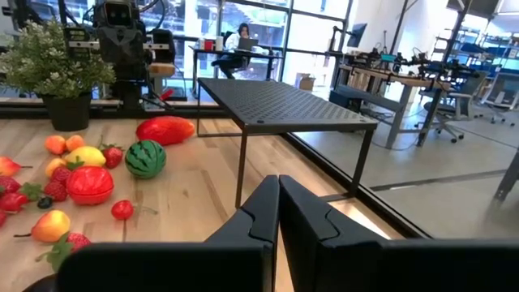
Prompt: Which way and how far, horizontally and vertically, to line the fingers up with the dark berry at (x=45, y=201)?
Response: Left: 28.2 centimeters, then down: 12.9 centimeters

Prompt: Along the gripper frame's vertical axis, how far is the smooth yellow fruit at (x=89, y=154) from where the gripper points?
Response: Down: 10.0 centimeters

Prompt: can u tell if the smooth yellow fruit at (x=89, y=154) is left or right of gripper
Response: Left

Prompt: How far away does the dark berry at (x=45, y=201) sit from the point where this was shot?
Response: 33.4 centimeters

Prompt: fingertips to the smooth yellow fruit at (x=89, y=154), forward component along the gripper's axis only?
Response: 27.9 centimeters

